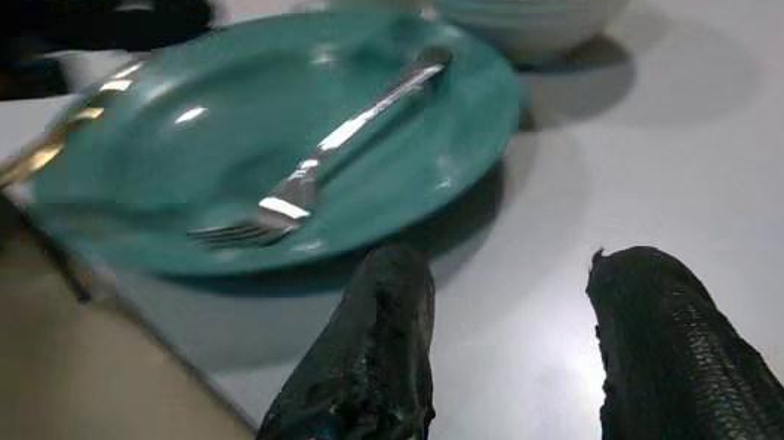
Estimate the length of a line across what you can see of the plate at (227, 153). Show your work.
True size ≈ 22.4 cm
Endpoints: (35, 200), (518, 84)
Apparent size = √((518 - 35)² + (200 - 84)²) = 497 px
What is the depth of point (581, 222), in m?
0.264
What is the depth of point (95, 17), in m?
0.215
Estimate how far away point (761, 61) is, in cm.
36.9
